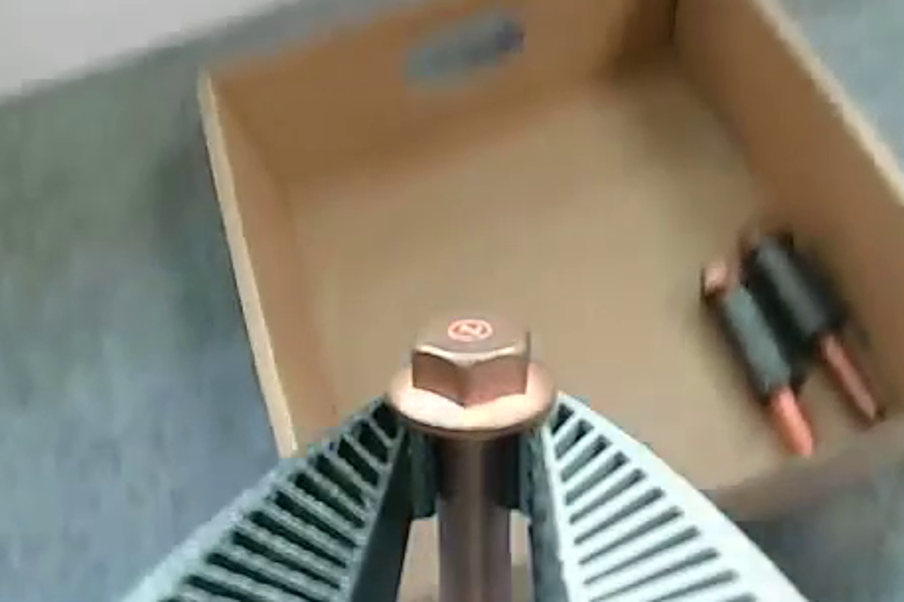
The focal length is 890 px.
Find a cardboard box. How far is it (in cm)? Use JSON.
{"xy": [531, 149], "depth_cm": 35.5}
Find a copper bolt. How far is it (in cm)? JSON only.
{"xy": [470, 387], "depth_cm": 10.8}
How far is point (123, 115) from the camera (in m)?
0.399
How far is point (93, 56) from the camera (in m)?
0.405
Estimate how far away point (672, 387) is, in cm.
29.4
